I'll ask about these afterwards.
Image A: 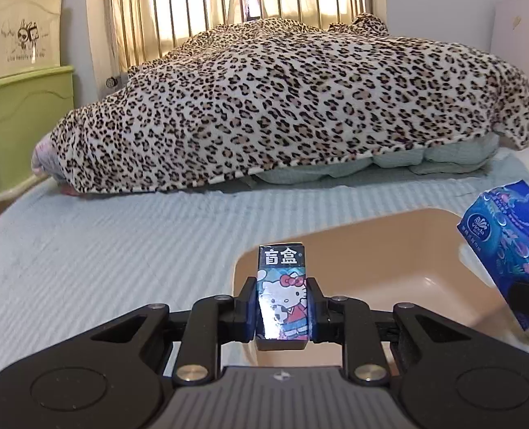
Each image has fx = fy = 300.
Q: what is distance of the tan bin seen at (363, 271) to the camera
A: 15.5 inches
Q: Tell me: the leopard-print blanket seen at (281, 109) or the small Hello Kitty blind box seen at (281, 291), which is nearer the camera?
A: the small Hello Kitty blind box
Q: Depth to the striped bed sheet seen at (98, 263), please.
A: 20.8 inches
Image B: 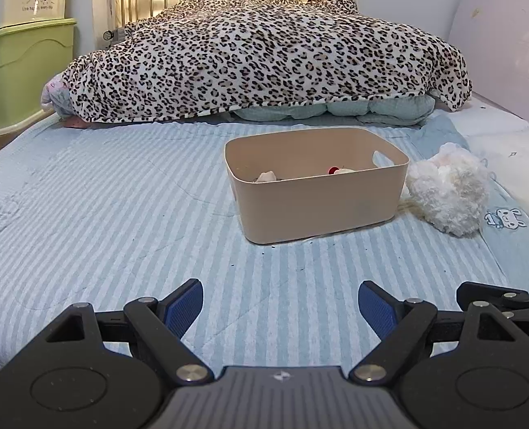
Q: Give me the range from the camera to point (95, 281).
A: 15.6 inches
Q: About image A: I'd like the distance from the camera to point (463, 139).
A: 23.7 inches
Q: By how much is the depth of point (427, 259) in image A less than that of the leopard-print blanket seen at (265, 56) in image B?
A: 16.6 inches
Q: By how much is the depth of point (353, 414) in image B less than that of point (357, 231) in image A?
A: 12.9 inches
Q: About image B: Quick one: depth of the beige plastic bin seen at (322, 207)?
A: 17.5 inches
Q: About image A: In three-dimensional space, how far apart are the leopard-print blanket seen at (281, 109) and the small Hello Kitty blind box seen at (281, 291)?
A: 23.1 inches
